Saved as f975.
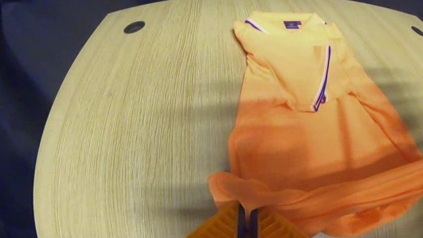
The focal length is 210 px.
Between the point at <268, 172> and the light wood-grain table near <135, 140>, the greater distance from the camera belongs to the light wood-grain table near <135, 140>.
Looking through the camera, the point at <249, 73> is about 321 mm away.
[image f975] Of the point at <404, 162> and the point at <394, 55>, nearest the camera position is the point at <404, 162>.
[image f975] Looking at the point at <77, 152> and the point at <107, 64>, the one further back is the point at <107, 64>.
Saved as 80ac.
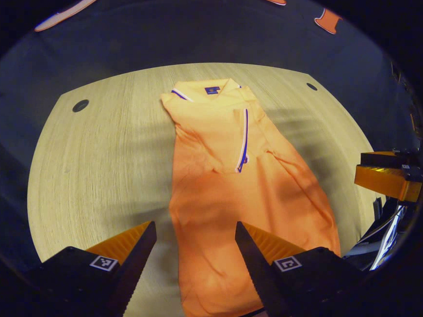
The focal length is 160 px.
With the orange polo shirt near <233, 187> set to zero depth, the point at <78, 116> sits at 47 mm.
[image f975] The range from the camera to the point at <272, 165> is 242 mm.
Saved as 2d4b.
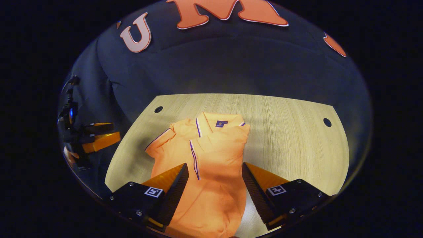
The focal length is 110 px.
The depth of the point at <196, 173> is 247 mm.
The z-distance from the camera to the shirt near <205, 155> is 283 mm.
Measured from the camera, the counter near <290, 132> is 276 mm away.
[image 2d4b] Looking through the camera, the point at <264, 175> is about 99 mm away.
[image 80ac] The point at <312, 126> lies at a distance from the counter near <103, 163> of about 517 mm.
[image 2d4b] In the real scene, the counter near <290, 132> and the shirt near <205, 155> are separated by 286 mm, point to point.
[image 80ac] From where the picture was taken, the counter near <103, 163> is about 237 mm away.
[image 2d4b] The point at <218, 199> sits 188 mm from the camera.
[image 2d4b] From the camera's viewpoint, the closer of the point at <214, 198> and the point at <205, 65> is the point at <214, 198>.
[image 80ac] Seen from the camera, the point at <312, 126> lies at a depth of 361 mm.
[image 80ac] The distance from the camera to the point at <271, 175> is 261 mm.
